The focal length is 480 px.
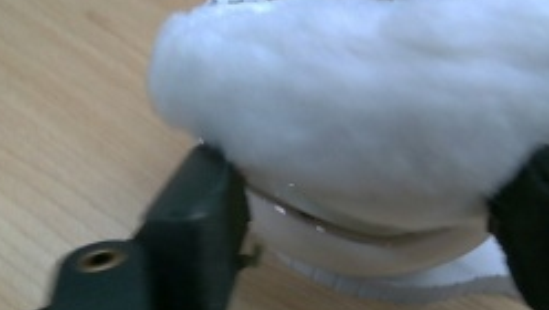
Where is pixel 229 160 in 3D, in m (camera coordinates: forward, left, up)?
(0.091, 0.008, -0.001)

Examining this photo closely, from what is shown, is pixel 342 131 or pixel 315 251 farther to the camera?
pixel 315 251

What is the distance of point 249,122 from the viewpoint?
0.289ft

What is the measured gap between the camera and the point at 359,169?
0.086 m

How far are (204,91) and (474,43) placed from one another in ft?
0.160

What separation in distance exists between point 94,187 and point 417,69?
0.186m

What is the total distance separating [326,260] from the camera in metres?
0.149

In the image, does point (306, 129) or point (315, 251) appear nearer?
point (306, 129)

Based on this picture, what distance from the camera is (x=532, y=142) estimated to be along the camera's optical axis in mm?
82

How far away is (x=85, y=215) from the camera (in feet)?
0.722

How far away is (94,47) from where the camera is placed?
0.962ft

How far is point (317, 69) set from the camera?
0.272 feet

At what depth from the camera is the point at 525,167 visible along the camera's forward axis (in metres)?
0.081

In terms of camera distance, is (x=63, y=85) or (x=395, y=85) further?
(x=63, y=85)

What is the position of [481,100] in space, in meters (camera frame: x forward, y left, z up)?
(0.078, -0.035, 0.009)

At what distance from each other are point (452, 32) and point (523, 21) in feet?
0.040

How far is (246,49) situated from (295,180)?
0.026m

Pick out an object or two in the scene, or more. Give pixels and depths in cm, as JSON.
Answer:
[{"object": "fluffy white cotton wad", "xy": [437, 83], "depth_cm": 7.9}]
